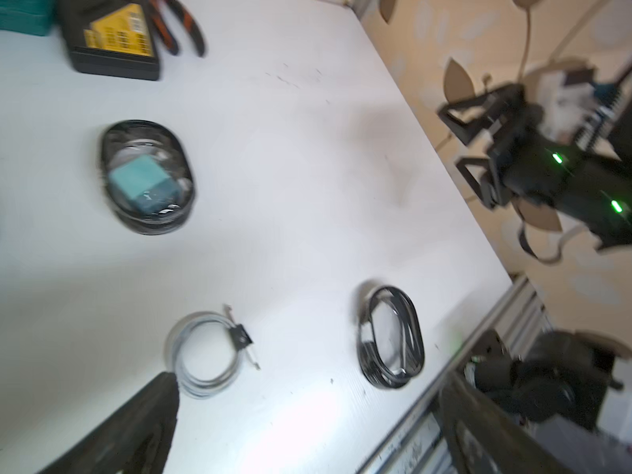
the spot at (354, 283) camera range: 14.0 in
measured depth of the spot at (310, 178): 15.2 in
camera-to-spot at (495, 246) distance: 24.2 in
